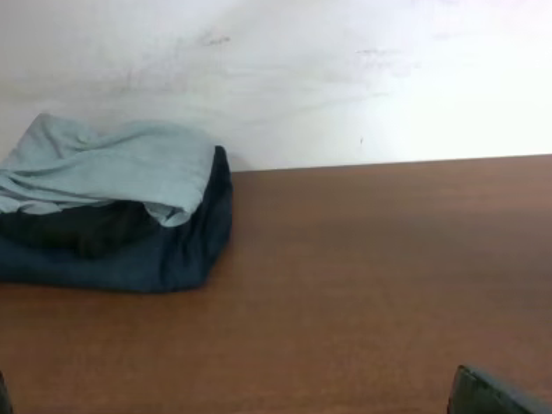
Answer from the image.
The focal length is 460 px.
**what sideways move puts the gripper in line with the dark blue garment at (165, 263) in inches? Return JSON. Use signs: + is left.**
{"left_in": 2.3}

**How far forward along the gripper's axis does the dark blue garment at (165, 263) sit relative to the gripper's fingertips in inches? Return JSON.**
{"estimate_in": 10.8}

